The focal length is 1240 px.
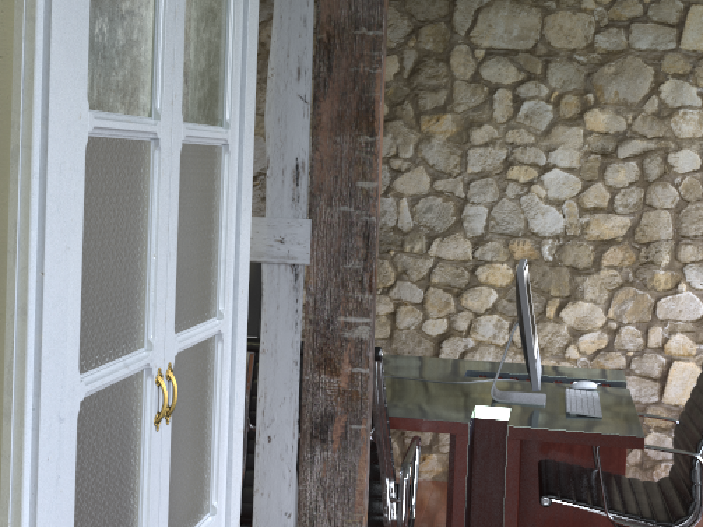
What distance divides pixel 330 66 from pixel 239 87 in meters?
0.42

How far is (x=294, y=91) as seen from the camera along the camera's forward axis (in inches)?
127

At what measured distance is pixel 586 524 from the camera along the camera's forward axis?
4.80 metres

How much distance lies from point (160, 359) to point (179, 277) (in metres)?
0.22

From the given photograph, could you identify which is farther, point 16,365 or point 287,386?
point 287,386

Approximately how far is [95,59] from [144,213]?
38 centimetres

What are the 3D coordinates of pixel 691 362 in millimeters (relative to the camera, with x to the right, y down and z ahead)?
(1594, 463, 5924)

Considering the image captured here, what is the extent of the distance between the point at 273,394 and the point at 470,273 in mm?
2895

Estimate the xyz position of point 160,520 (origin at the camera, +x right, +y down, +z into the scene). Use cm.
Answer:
(-38, 50, 243)

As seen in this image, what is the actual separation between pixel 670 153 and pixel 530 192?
671 millimetres

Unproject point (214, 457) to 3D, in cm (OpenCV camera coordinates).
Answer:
(-32, 45, 285)

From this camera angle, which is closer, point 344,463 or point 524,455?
point 344,463

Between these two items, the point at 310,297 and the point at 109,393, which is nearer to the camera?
the point at 109,393

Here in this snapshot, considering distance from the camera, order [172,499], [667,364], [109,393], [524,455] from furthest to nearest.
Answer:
1. [667,364]
2. [524,455]
3. [172,499]
4. [109,393]

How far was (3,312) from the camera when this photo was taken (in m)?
1.77

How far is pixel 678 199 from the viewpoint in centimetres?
589

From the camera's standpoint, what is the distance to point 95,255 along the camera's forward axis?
2.05 meters

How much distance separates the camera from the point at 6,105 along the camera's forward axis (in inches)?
68.9

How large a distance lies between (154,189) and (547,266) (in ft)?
12.9

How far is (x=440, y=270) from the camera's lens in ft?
20.0

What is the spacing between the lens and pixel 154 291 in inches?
91.7

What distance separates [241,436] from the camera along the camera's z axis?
300 cm

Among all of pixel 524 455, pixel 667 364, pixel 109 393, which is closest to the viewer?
pixel 109 393
